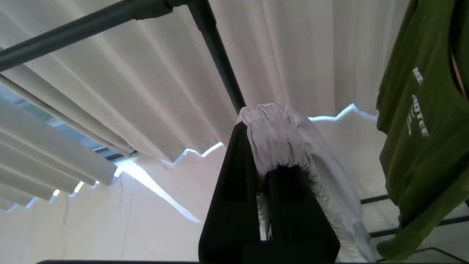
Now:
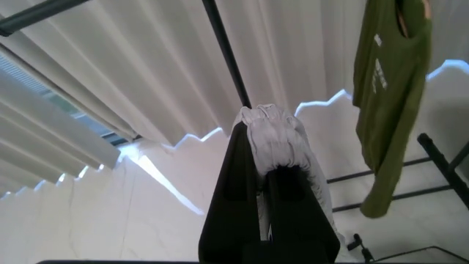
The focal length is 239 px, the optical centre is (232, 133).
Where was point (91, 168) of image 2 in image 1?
[86, 184]
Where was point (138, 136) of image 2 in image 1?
[135, 151]
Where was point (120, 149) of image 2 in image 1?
[116, 163]
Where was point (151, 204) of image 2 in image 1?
[149, 225]
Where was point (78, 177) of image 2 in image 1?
[73, 194]
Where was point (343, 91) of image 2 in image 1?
[352, 105]
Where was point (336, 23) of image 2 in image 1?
[349, 36]
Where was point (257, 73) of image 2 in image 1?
[262, 88]
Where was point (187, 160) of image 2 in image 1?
[187, 177]
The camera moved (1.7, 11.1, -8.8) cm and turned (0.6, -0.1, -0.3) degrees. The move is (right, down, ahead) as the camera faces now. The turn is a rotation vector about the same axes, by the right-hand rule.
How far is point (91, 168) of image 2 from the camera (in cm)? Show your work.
In image 1: (86, 184)
Lens distortion: small
With the camera's turn undone = (86, 184) rotated by (-0.6, 0.1, 0.3) degrees = (86, 186)
Shift in y = 186 - 168 = 18 px
Pixels from centre = 186 - 133 = 53 px
Depth = (focal length * move down - pixels from centre * move ahead) / shift = (239 * 11.1 - 53 * (-8.8)) / 18 = (2652.9 - (-466.4)) / 18 = 3119.3 / 18 = 173.3 cm
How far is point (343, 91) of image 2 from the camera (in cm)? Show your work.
In image 1: (352, 105)
Lens distortion: small
With the camera's turn undone = (352, 105) rotated by (-0.6, 0.1, 0.3) degrees = (353, 108)
Shift in y = 108 - 91 = 17 px
Pixels from centre = 108 - 133 = -25 px
Depth = (focal length * move down - pixels from centre * move ahead) / shift = (239 * 11.1 - (-25) * (-8.8)) / 17 = (2652.9 - 220) / 17 = 2432.9 / 17 = 143.1 cm
